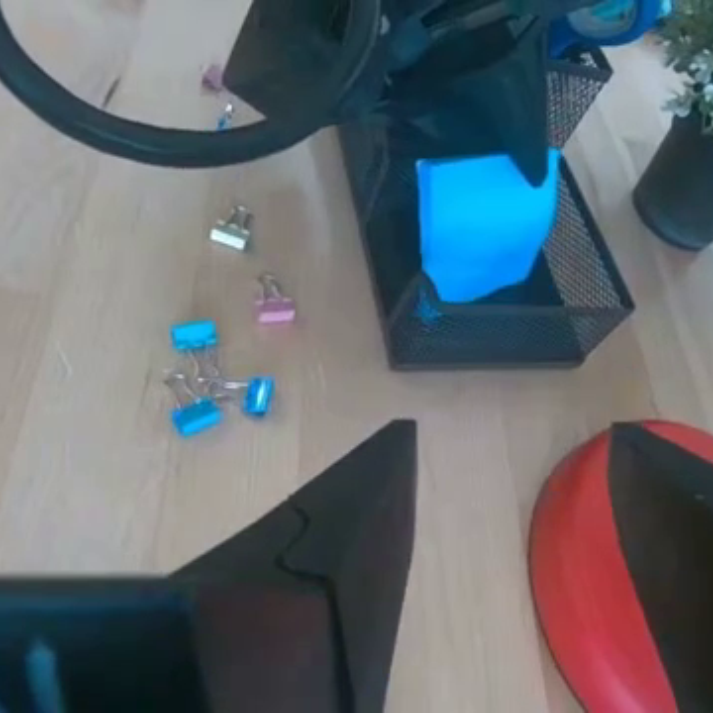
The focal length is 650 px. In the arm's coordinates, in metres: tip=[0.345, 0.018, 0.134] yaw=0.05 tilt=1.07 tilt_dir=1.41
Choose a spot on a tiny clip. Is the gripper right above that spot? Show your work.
Tiny clip: pixel (276, 305)
Spot straight below the gripper: (319, 666)
Offset right in the image: about -0.039 m
Offset up in the image: about 0.139 m
Image right, in the arm's axes = (cos(yaw), sin(yaw)) = (cos(0.05), sin(0.05)) = (0.999, 0.050)
Image up, in the arm's axes = (-sin(yaw), cos(yaw)) = (-0.050, 0.999)
Move = offset right * image right + offset up * image up = -0.039 * (0.999, 0.050) + 0.139 * (-0.050, 0.999) = (-0.046, 0.137) m
New position = tip + move = (0.345, 0.018) + (-0.046, 0.137) = (0.299, 0.155) m
Distance to move = sqrt((-0.046)^2 + 0.137^2) = 0.145 m
Lined up (within 0.02 m)? 0.145 >= 0.02, so no
